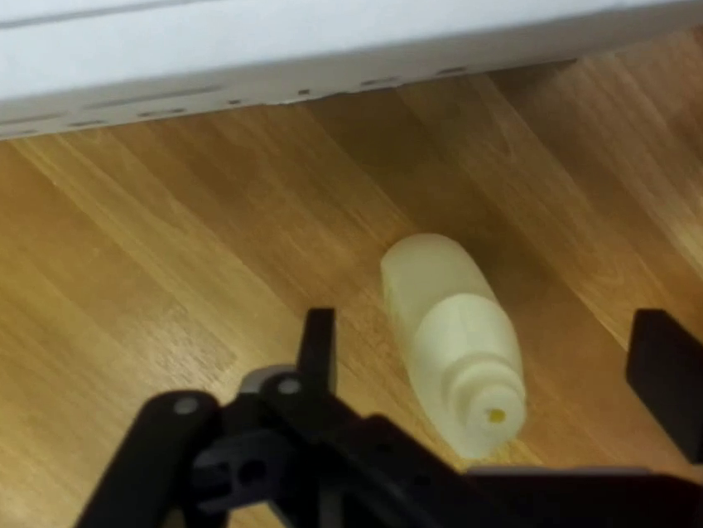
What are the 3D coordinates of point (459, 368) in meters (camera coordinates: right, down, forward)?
(0.024, 0.023, 0.132)

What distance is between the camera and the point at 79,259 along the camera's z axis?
0.211m

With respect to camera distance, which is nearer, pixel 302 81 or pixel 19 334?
pixel 302 81

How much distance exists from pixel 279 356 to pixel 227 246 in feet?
0.143

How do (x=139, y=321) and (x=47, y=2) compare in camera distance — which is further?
(x=139, y=321)

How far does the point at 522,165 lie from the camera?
210mm

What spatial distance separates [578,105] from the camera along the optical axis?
0.207m

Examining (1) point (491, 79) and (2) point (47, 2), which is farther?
(1) point (491, 79)

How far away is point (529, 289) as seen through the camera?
0.219 meters

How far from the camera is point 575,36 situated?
0.129 metres

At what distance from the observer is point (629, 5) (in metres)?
0.100

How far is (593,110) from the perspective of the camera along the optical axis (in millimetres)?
208

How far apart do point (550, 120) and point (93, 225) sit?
0.160 m

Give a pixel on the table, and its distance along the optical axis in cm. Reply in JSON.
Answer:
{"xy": [52, 334], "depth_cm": 21.6}

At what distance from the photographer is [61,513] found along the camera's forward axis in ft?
0.754

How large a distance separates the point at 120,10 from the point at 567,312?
7.08 inches

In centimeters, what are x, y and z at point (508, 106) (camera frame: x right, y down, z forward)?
(5.4, -5.4, 20.6)

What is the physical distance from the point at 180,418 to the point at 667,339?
0.110m
